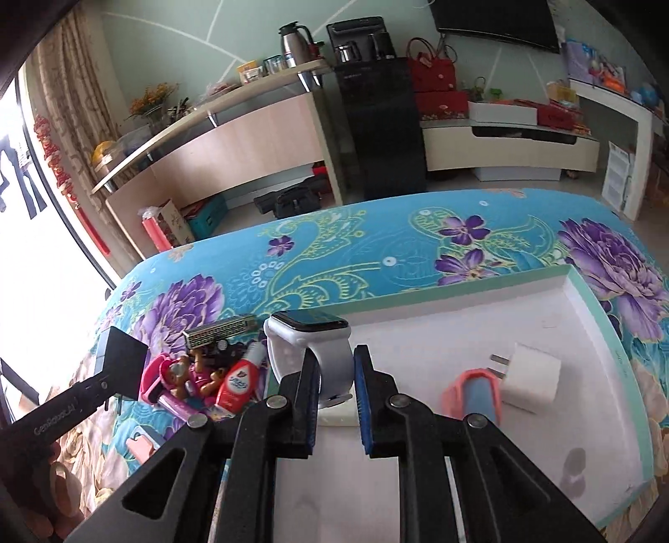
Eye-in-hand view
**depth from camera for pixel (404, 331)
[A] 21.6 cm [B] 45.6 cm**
A

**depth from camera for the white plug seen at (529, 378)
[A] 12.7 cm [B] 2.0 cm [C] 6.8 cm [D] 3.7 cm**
A

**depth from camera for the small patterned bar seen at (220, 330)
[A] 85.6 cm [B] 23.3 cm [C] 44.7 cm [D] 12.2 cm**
B

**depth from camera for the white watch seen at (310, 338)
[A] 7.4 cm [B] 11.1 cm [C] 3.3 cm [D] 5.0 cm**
B

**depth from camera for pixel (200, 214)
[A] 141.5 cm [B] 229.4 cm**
A

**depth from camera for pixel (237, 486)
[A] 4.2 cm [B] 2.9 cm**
A

